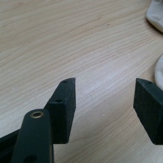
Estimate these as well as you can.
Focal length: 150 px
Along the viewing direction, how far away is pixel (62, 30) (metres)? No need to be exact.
0.22 metres
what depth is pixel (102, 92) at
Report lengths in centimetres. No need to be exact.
16 centimetres
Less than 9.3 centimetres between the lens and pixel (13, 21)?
no
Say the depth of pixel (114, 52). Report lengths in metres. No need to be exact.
0.20 metres
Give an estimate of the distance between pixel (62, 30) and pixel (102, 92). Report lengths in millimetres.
114 millimetres
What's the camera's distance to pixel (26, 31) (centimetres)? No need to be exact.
21 centimetres
